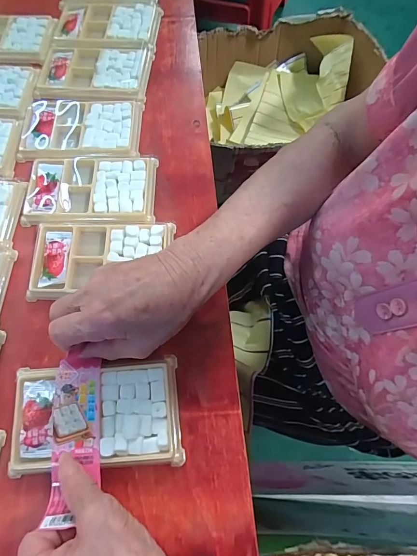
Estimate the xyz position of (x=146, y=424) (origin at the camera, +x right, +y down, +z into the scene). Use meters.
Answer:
(-0.051, 0.113, 0.281)

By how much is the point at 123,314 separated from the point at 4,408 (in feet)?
0.496

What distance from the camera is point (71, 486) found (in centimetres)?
24.0

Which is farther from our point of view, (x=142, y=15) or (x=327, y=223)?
(x=142, y=15)

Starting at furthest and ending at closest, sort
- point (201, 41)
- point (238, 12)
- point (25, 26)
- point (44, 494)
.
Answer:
point (238, 12)
point (201, 41)
point (25, 26)
point (44, 494)

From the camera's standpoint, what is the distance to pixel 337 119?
31.0 centimetres

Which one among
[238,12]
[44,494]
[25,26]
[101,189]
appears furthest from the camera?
[238,12]

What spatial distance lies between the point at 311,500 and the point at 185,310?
1.607 feet

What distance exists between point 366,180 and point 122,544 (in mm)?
292

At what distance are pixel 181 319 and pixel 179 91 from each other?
0.286m

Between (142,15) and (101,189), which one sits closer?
(101,189)

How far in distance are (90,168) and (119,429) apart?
0.837ft

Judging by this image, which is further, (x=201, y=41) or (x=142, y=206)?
(x=201, y=41)

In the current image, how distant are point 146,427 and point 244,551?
0.107 m

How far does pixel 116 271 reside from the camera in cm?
26.0

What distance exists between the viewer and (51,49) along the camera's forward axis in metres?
0.395

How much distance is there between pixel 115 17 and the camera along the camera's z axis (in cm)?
40.7

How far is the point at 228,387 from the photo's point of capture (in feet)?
0.993

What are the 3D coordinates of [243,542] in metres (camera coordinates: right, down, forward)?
(0.022, 0.188, 0.274)

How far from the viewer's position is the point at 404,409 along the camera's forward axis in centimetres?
28.9

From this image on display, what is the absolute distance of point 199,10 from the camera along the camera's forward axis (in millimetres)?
1172

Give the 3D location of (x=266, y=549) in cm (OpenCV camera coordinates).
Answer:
(5.3, 26.5, 37.9)

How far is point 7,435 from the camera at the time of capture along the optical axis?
11.16 inches
